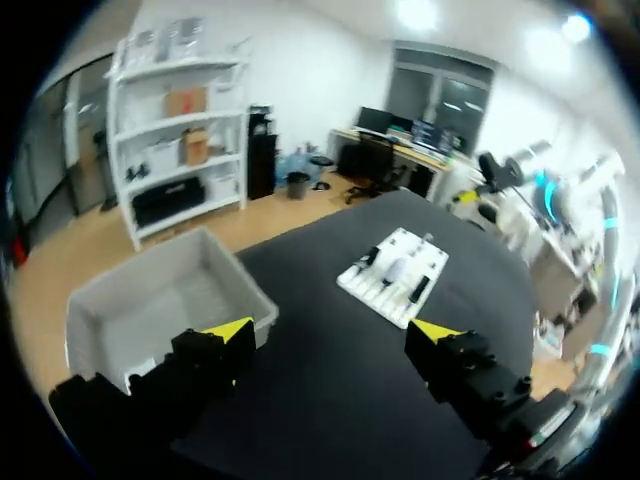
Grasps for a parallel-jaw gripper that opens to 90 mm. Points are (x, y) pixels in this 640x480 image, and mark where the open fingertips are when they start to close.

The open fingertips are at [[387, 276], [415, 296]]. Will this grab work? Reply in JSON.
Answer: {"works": false, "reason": "finger_hits_object"}

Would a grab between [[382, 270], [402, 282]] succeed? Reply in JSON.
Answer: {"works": true}

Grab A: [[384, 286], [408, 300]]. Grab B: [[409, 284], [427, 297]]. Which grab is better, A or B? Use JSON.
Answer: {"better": "B", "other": "finger_hits_object"}

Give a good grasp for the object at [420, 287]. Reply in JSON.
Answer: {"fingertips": [[408, 287], [425, 298]]}

